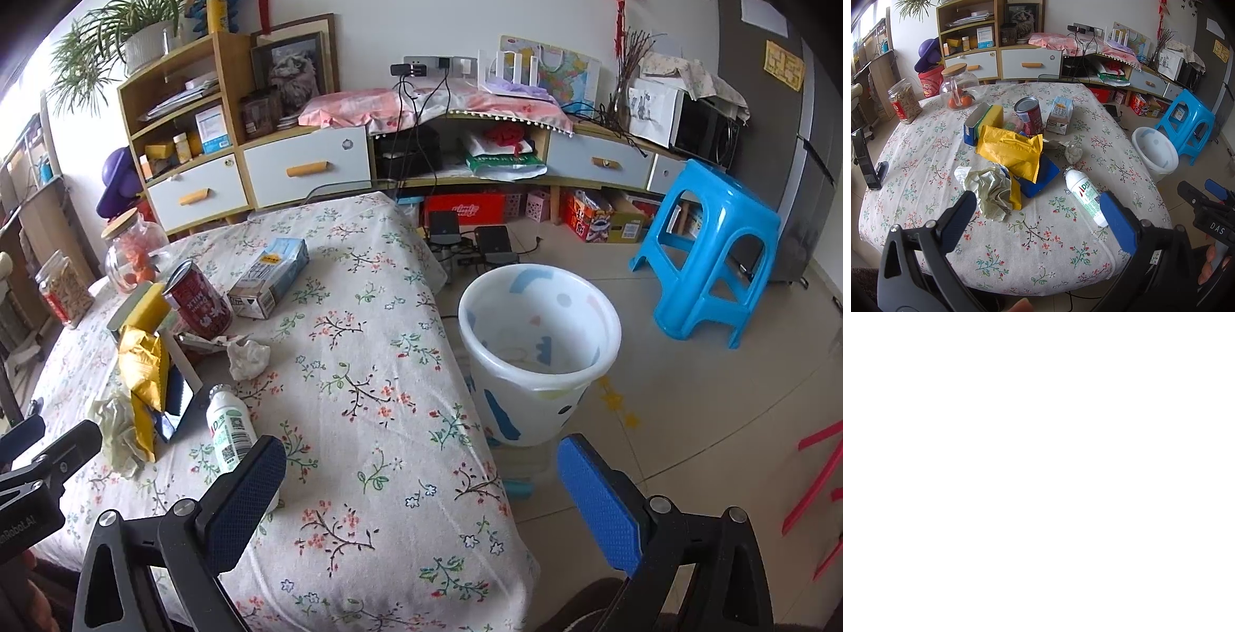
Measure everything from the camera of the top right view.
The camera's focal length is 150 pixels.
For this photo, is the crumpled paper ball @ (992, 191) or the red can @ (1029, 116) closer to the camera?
the crumpled paper ball
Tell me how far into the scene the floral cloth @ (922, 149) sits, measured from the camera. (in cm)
28.8 centimeters
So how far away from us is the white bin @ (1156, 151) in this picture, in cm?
41.7 centimeters
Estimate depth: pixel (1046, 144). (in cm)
25.4 centimeters
